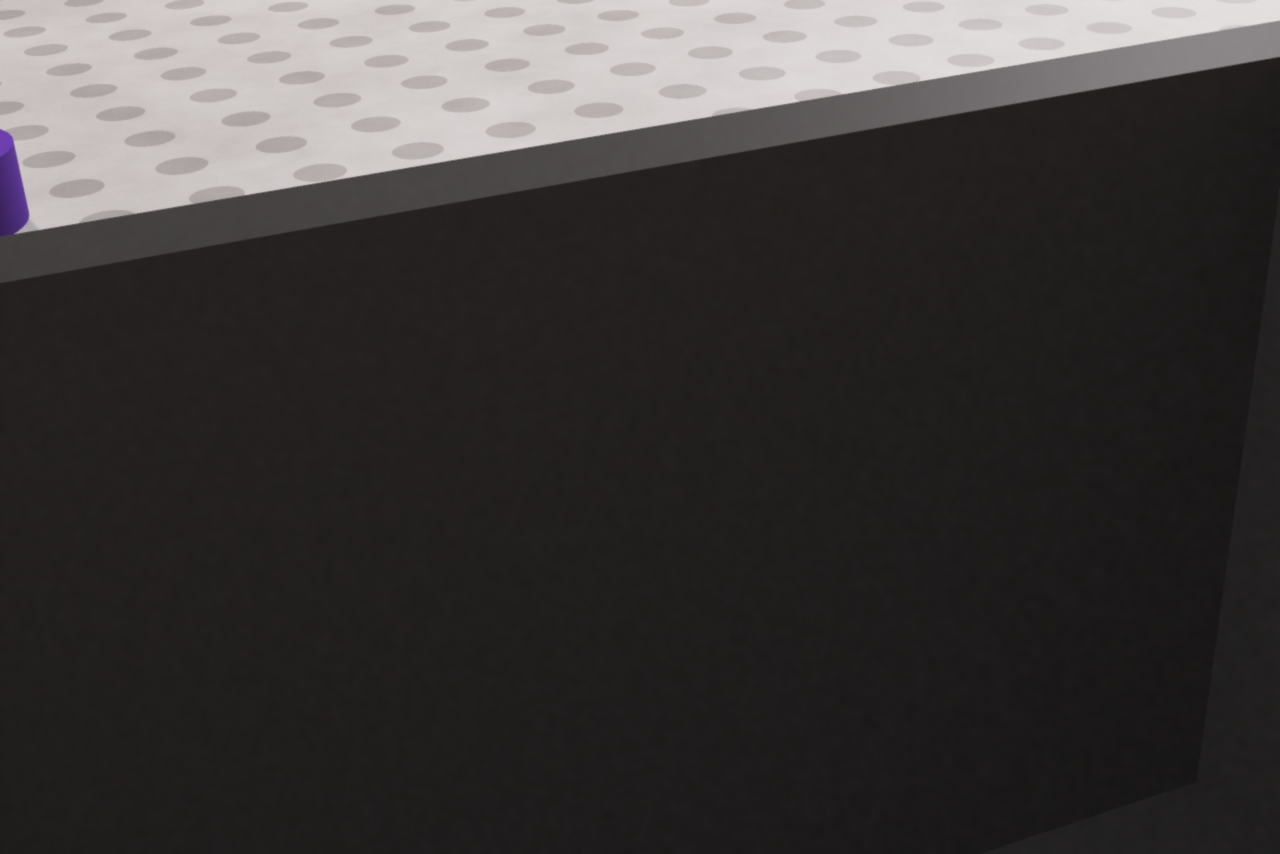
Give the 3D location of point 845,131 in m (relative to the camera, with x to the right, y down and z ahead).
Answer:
(0.024, -0.034, 0.201)

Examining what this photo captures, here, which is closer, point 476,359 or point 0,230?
point 476,359

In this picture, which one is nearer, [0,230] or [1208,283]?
[1208,283]

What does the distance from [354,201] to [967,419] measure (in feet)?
0.281

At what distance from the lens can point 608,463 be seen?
207mm

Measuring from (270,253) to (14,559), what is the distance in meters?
0.042

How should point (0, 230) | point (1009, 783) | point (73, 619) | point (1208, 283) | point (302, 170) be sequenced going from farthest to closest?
1. point (302, 170)
2. point (0, 230)
3. point (1009, 783)
4. point (1208, 283)
5. point (73, 619)

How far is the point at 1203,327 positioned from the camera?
235 mm

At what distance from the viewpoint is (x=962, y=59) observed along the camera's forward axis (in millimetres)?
634

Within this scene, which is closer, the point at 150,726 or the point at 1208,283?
the point at 150,726

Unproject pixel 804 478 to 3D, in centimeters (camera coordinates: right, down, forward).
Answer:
(2.1, 0.6, 22.0)

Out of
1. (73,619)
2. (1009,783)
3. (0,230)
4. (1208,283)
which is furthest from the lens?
(0,230)

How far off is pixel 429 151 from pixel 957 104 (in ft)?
1.241

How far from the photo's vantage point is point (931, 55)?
640 mm

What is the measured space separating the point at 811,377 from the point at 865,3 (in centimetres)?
52.6

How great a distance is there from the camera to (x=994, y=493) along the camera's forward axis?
233mm

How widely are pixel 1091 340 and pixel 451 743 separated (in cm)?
9.7

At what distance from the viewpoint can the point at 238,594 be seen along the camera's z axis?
0.643 ft

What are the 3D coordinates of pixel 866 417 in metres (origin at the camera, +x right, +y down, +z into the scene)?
(0.028, -0.001, 0.219)

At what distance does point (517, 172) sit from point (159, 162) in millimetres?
406

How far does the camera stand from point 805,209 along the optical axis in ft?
0.665

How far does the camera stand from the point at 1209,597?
0.258 metres

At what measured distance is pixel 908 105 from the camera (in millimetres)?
208
